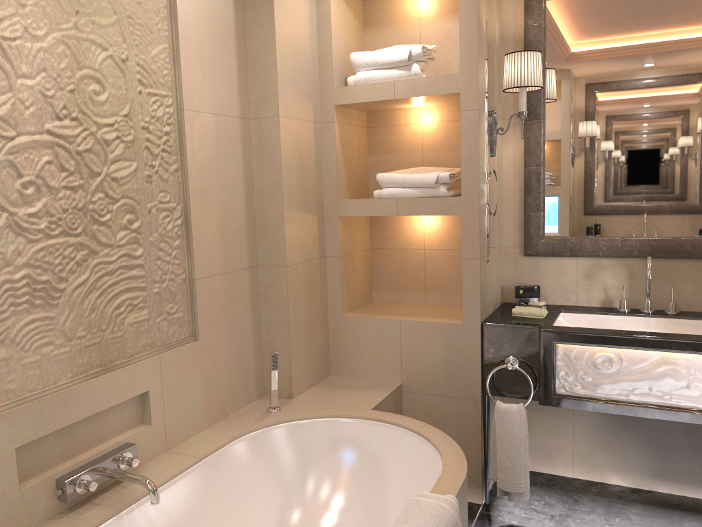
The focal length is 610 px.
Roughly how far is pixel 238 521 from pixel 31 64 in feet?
5.42

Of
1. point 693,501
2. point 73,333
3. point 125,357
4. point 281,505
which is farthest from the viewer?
point 693,501

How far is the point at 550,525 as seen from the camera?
2.61 meters

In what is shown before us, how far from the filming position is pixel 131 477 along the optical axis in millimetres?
1841

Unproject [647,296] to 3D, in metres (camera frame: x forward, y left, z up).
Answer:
(2.77, -1.35, -0.15)

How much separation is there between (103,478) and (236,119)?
1.46 meters

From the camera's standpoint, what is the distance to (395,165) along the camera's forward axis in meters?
3.16

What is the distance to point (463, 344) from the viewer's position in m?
2.74

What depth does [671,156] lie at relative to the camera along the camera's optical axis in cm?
271

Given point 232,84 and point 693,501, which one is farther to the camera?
point 693,501

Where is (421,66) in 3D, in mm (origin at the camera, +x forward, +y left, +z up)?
(2719, -317, 878)

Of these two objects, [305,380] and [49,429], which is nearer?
[49,429]

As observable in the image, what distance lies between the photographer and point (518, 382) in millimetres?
2653

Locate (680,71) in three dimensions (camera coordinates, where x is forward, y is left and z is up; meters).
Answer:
(2.65, -1.44, 0.84)

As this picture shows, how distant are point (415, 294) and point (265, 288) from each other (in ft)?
2.87

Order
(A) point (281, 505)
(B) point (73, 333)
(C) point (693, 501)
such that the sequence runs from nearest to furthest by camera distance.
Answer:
(B) point (73, 333), (A) point (281, 505), (C) point (693, 501)

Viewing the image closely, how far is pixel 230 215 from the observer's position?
2525 mm

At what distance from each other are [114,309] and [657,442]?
2452mm

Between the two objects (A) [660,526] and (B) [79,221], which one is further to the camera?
(A) [660,526]

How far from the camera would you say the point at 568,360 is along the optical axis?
2.53 m

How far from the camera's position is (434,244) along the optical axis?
3.13 m

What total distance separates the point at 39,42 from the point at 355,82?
143cm

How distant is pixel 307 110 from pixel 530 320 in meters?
1.38
